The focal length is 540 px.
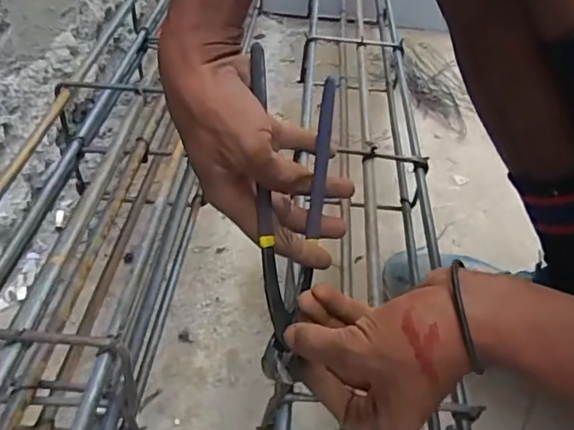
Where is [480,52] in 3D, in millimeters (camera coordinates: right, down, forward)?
(146, -122, 405)

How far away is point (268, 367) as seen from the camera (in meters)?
0.343

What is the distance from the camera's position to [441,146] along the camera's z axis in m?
0.830

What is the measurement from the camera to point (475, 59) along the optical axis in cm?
41.1

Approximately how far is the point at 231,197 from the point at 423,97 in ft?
2.192

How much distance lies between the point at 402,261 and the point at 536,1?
301 mm

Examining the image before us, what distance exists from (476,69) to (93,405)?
1.156 ft

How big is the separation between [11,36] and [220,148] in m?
0.416

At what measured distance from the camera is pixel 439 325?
273 millimetres

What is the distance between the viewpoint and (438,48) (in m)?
1.092

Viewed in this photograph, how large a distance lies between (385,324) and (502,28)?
241 millimetres

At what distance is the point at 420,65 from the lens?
40.11 inches

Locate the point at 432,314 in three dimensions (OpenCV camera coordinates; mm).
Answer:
(74, 51, 275)

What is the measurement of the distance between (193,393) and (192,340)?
5.9 cm

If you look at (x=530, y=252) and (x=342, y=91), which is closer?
(x=530, y=252)

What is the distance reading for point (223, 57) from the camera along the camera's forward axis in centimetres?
32.3

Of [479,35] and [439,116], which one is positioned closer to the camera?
[479,35]

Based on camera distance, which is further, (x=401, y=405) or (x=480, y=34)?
(x=480, y=34)

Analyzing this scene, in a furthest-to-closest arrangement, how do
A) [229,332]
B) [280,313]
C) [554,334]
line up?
1. [229,332]
2. [280,313]
3. [554,334]

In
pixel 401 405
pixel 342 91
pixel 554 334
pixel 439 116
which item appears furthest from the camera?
pixel 439 116

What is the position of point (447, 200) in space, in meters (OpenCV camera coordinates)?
(0.221, -0.020, 0.744)

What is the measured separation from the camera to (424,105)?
0.910m

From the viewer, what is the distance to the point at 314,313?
343 mm
